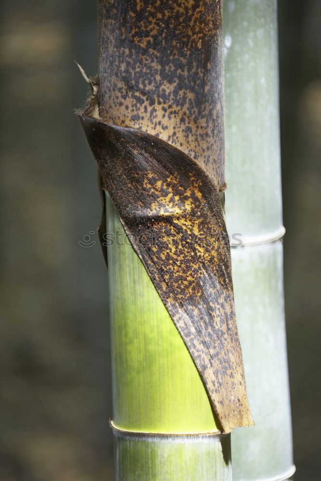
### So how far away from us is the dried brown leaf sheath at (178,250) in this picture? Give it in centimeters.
The dried brown leaf sheath at (178,250) has a depth from the camera of 70.4 centimeters.

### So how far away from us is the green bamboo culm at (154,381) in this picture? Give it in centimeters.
The green bamboo culm at (154,381) has a depth from the camera of 71.8 centimeters.

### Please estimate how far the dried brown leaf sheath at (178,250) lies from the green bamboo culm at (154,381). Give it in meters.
The green bamboo culm at (154,381) lies at a distance from the dried brown leaf sheath at (178,250) of about 0.110 meters.

